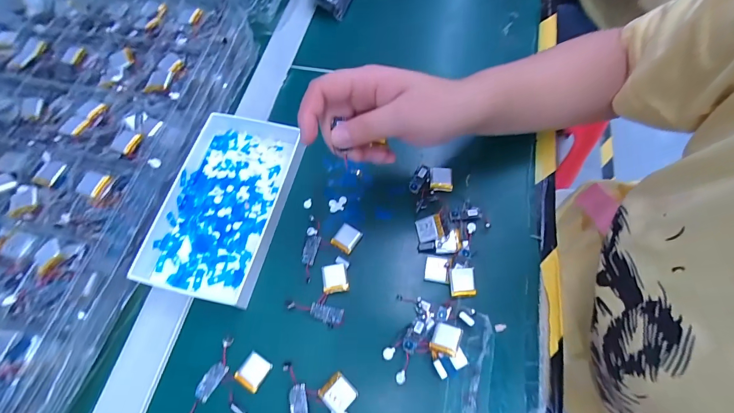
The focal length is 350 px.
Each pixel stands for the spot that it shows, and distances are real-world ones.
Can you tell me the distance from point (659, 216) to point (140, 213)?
0.423 meters

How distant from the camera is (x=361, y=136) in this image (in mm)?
246

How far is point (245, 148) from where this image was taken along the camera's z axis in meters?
0.357

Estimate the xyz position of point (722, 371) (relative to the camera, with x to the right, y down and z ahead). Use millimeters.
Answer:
(206, 96, 201)

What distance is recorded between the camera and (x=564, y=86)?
11.95 inches

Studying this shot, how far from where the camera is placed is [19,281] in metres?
0.268

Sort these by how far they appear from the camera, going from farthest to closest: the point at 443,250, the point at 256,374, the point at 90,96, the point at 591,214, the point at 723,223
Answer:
the point at 591,214 > the point at 90,96 > the point at 443,250 > the point at 256,374 > the point at 723,223

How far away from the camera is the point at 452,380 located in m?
0.264

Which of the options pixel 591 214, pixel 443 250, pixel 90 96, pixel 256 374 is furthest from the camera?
pixel 591 214

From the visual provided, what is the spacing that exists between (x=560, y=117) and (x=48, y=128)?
0.485 metres

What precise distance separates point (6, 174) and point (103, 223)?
0.388 ft

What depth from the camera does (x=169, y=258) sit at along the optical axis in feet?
1.041

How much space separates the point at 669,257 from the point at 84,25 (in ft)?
1.998

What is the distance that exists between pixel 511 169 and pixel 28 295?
16.88 inches

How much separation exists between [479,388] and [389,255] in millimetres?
124

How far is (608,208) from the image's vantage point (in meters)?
0.406

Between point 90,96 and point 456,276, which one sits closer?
point 456,276

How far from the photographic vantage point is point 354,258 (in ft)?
1.016

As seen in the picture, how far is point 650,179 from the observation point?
277mm

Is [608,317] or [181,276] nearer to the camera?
[608,317]

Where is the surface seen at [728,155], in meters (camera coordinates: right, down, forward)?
(0.229, -0.032, 0.220)

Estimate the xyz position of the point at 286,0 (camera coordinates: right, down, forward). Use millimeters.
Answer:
(-104, -266, 450)

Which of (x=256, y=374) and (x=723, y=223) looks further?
(x=256, y=374)
